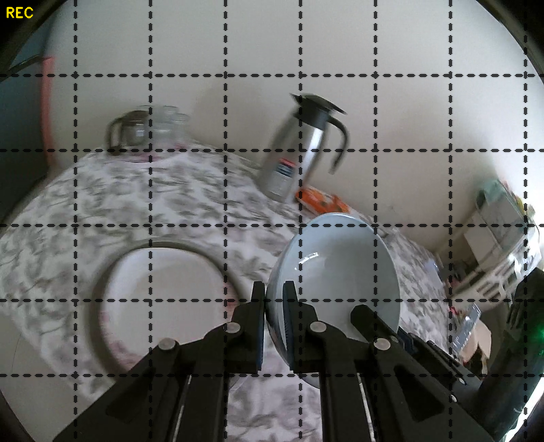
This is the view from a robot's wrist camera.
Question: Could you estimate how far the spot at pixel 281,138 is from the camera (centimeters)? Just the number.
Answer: 44.6

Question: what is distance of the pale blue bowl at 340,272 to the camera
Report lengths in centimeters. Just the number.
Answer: 16.1

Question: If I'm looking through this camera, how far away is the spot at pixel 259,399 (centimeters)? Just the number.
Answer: 22.8

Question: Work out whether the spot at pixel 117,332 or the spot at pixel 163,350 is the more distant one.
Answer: spot at pixel 117,332

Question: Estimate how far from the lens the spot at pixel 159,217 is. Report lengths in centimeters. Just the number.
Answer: 37.5

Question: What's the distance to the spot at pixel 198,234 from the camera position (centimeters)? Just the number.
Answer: 38.2

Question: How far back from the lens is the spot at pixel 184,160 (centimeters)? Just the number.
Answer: 52.1

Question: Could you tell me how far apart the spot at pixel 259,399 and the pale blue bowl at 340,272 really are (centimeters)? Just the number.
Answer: 22.7

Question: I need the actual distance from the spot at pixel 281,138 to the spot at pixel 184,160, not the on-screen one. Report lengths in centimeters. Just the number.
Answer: 27.9

